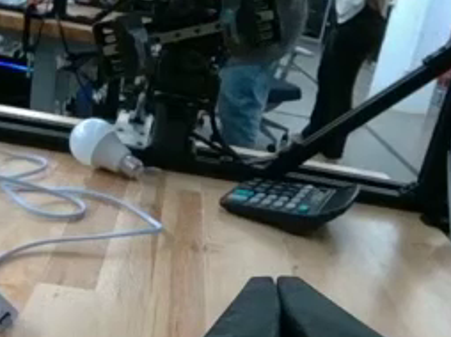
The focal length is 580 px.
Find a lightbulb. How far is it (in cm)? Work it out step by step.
Location: (96, 146)
Endpoints: (77, 125), (128, 176)
Apparent span = sqrt((128 - 77)^2 + (176 - 125)^2) = 72 px
True span ≈ 8.8 cm
Depth = focal length * true span / apparent span = 580 * 8.8 / 72 = 70.9 cm
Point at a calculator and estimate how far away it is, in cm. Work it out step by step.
Location: (290, 206)
Endpoints: (220, 202), (346, 210)
Apparent span = sqrt((346 - 220)^2 + (210 - 202)^2) = 126 px
True span ≈ 14.3 cm
Depth = focal length * true span / apparent span = 580 * 14.3 / 126 = 65.8 cm
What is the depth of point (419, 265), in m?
0.640
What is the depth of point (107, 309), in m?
0.431
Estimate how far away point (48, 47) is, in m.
2.306
